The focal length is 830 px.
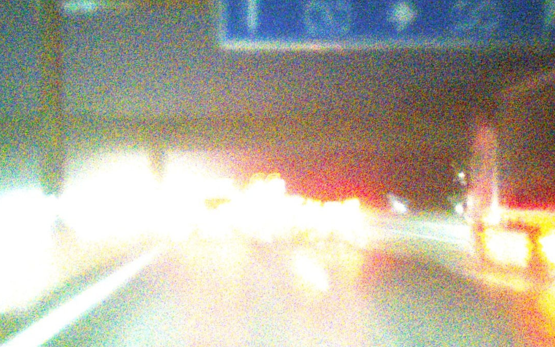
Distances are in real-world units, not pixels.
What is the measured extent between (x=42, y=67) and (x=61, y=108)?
110cm

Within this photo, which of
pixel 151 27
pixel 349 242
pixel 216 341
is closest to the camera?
pixel 216 341

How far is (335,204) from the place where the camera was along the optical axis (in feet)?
82.6

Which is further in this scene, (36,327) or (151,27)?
(151,27)

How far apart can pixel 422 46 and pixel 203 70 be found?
17.9 feet

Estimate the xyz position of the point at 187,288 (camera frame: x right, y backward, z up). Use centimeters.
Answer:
(-154, -1412, -187)

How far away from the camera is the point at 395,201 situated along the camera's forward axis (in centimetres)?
6510

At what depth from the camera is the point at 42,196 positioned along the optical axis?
2049 cm

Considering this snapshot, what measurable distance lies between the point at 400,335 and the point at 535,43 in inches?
527

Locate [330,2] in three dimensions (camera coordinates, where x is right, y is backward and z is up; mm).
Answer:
(1310, -20774, 4040)

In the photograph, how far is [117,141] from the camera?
181 ft

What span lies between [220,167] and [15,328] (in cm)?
1171

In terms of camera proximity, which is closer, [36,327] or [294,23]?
[36,327]

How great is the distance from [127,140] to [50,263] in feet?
135

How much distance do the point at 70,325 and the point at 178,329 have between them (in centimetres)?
131

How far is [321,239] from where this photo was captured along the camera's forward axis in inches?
991

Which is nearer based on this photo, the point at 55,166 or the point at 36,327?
the point at 36,327

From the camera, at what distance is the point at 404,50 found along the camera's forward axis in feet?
68.4

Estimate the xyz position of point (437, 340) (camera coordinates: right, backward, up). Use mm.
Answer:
(1760, -9154, -1748)

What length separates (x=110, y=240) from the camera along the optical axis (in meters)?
22.3

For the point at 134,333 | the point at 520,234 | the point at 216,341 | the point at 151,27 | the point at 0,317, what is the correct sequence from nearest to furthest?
the point at 216,341, the point at 134,333, the point at 0,317, the point at 520,234, the point at 151,27

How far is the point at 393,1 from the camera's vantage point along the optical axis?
20843mm

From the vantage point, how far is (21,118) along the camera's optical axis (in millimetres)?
52538
